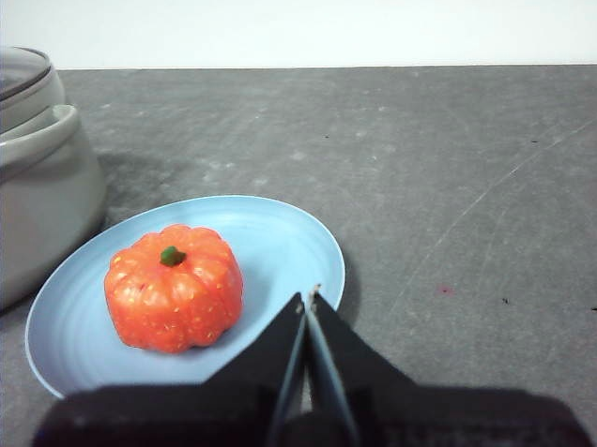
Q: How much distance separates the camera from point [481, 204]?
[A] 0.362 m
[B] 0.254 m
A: [A] 0.362 m
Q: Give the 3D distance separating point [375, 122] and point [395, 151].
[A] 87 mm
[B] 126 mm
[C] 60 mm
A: [A] 87 mm
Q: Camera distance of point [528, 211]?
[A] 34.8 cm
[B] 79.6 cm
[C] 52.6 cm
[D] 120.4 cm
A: [A] 34.8 cm
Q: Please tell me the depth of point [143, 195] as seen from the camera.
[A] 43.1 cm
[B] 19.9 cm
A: [A] 43.1 cm
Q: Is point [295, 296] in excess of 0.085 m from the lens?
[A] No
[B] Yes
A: [B] Yes
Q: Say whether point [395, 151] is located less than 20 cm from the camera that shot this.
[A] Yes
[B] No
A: [B] No
